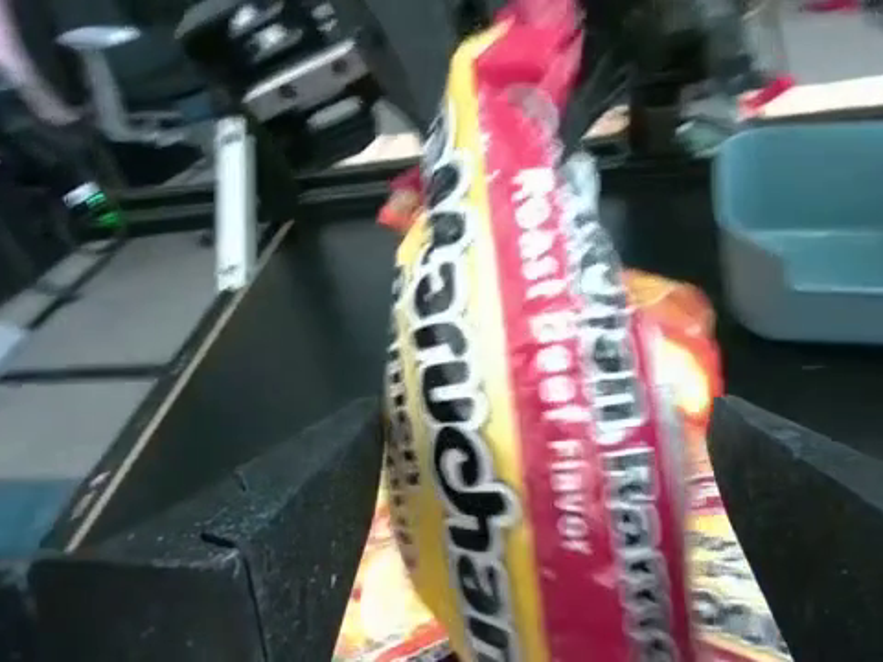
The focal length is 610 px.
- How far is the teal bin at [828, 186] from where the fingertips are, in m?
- 0.376 m
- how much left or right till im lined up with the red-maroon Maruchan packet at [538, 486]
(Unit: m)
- 0.006 m to the left
